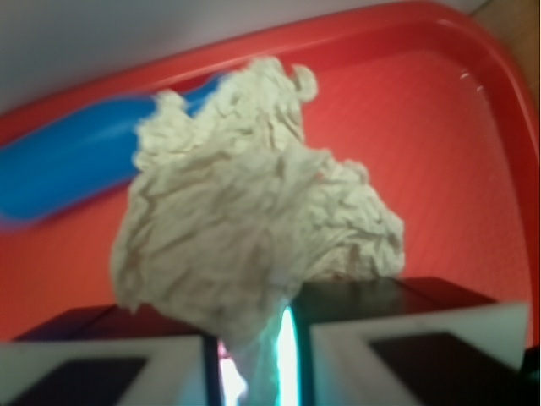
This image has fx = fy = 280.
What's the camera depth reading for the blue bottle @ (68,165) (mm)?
108 mm
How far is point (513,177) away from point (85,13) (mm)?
207 mm
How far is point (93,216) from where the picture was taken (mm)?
127 mm
